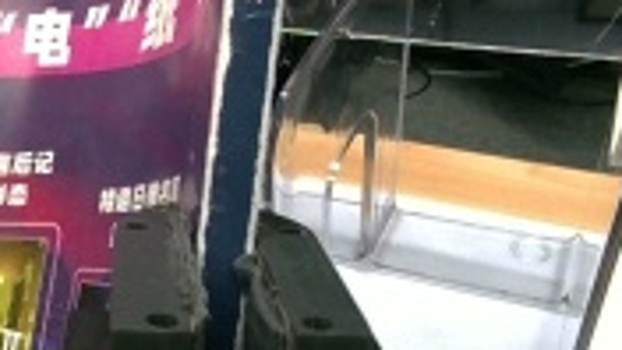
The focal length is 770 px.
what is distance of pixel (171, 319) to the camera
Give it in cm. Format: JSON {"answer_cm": 8.0}
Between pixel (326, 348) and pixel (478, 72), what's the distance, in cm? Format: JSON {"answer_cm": 195.1}
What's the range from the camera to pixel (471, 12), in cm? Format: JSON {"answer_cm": 30.7}
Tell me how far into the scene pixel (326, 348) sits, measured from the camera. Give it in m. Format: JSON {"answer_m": 0.080}
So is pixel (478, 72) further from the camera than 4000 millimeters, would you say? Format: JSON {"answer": false}
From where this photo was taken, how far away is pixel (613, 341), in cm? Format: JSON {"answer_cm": 30.0}
